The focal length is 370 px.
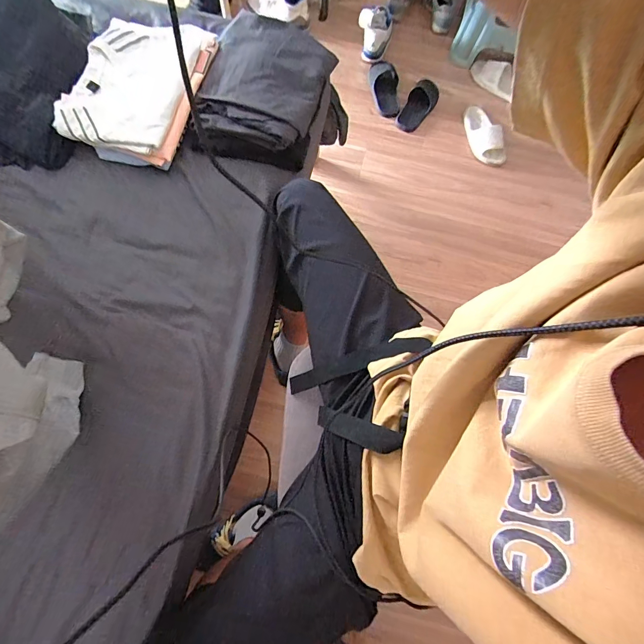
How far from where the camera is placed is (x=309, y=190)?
731 mm

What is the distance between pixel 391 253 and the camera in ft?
4.238

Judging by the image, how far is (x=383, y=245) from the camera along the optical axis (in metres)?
1.287

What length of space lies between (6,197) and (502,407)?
0.979 metres

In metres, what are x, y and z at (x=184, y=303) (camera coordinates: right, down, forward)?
(-0.269, -0.037, 0.725)

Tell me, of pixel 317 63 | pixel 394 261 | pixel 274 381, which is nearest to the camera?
pixel 317 63

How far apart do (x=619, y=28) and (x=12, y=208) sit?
0.972 meters

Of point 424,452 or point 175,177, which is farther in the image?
point 175,177

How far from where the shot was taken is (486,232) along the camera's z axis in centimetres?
131.5

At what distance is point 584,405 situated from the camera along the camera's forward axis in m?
0.170

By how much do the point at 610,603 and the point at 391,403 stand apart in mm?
310

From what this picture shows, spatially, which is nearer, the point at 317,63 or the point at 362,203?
the point at 317,63

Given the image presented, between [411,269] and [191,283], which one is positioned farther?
[411,269]

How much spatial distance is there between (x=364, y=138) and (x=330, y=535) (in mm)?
1327

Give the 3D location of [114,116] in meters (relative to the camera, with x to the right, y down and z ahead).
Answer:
(-0.439, -0.434, 0.782)

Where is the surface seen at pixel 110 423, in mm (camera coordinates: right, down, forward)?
(-379, 182, 663)

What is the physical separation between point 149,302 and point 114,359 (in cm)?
12.3

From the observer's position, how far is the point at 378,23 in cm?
135.2

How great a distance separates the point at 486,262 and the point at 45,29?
1349 mm

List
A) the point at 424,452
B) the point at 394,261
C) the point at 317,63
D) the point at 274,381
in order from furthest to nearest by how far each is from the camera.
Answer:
the point at 394,261, the point at 274,381, the point at 317,63, the point at 424,452

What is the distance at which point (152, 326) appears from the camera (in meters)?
0.714

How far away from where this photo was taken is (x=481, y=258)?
1.310 m

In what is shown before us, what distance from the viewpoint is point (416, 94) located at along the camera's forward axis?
1418 millimetres
